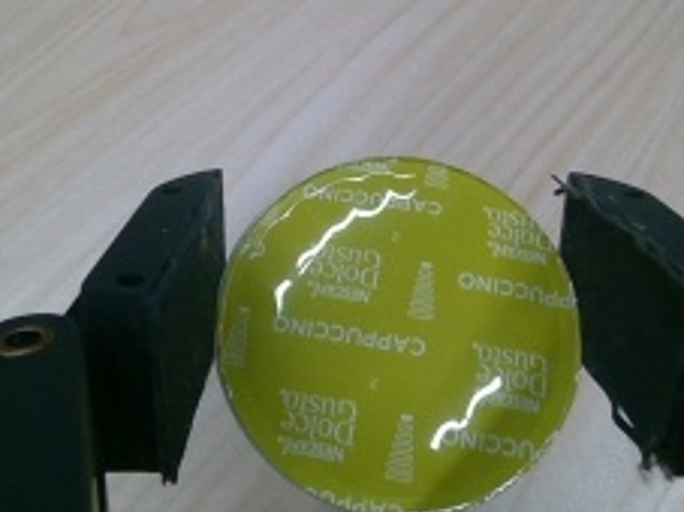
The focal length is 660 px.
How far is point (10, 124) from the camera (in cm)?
20.4
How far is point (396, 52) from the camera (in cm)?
22.2
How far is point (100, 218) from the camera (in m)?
0.19
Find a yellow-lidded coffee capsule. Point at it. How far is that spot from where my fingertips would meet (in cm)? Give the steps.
Where the fingertips would meet: at (393, 233), depth ≈ 11.4 cm
Yellow-lidded coffee capsule: at (402, 341), depth ≈ 8.6 cm
Forward = object depth - fingertip depth = 8.6 - 11.4 = -2.8 cm
Right of the fingertips ≈ -0.1 cm
Down from the fingertips ≈ 1.2 cm
Straight-line distance = √(forward² + right² + down²) = √((-2.8)² + (-0.1)² + 1.2²) = 3.0 cm
